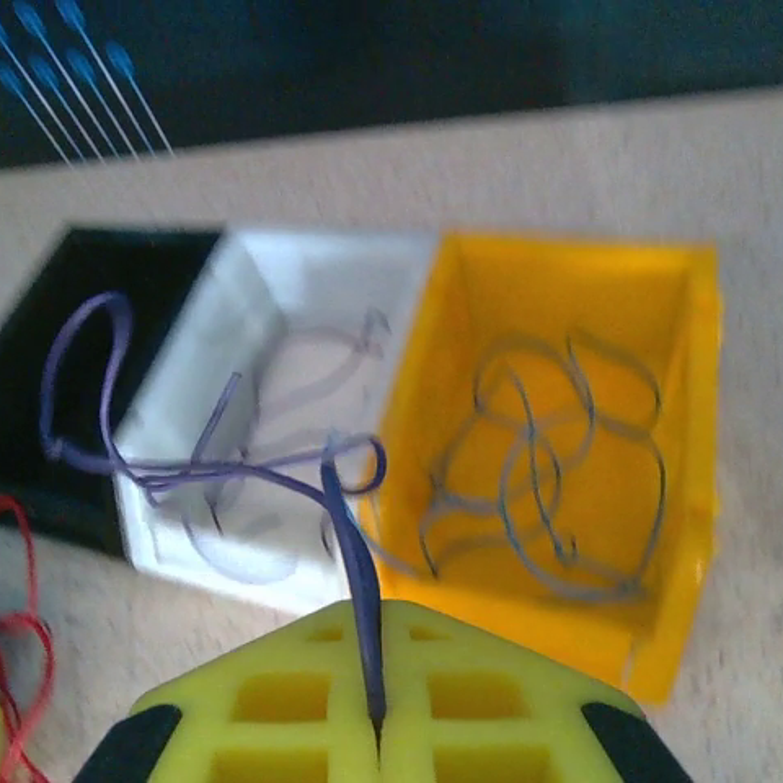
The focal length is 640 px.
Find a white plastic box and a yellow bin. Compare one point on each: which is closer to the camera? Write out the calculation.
White plastic box: at (281, 302), depth: about 38.8 cm
Yellow bin: at (637, 300), depth: about 29.5 cm
Comparison: 29.5 < 38.8
Closer to the camera: yellow bin
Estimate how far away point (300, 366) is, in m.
0.386
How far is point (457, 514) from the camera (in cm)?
31.1
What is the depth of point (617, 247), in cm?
28.1
